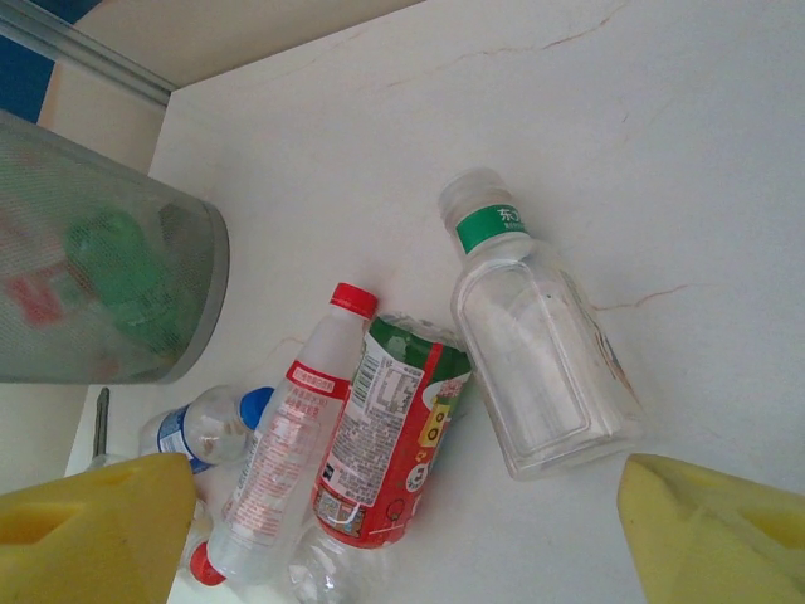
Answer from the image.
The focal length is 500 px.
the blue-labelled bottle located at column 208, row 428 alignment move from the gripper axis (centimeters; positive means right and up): -15.0, -18.3
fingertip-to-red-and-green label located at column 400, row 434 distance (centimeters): 16.6
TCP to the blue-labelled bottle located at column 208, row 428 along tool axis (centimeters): 22.2
